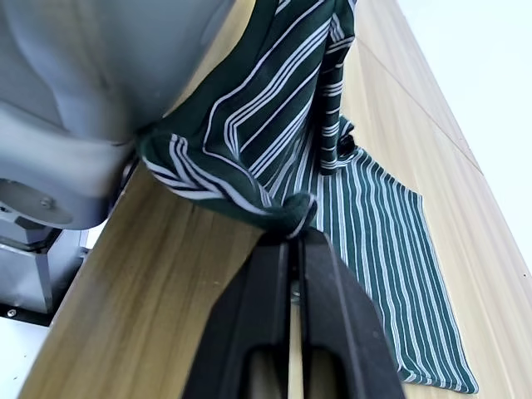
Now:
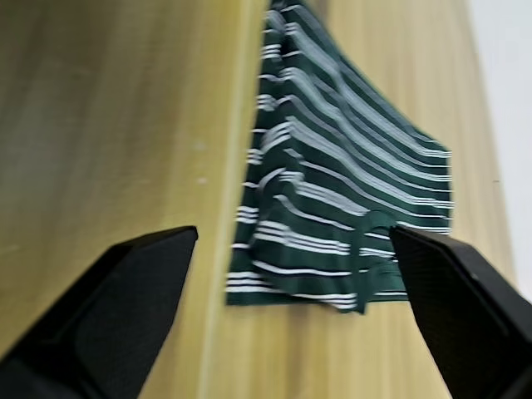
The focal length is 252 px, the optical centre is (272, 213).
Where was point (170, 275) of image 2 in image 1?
on the gripper
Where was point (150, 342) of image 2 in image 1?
on the gripper
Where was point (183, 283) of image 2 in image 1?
on the gripper
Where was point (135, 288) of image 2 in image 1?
on the gripper
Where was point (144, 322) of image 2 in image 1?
on the gripper
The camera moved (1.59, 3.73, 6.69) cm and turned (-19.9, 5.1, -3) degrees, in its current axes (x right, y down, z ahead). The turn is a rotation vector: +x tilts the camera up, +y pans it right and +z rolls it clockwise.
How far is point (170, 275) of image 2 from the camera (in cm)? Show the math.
Same point in image 1: it moves with the camera, so can't triangulate
Depth by eye ≈ 8.2 cm
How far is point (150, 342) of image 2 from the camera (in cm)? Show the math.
Same point in image 1: it moves with the camera, so can't triangulate
Depth by eye ≈ 7.2 cm
